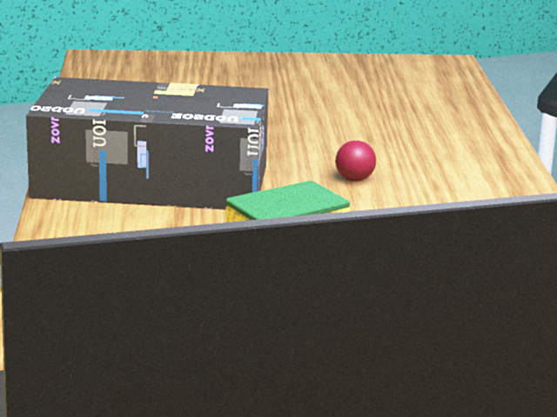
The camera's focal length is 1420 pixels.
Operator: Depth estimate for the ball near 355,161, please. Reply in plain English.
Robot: Roughly 4.4 ft.
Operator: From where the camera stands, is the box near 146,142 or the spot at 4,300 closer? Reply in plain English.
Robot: the spot at 4,300
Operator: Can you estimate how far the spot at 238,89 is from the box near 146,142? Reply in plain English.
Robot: Around 0.4 ft, point to point.
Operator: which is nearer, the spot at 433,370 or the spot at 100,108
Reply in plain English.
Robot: That's the spot at 433,370.
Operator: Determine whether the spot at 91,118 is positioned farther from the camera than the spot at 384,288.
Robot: Yes.
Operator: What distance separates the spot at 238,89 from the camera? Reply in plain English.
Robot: Looks like 4.5 ft.
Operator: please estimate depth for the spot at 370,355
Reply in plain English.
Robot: Approximately 2.5 ft.
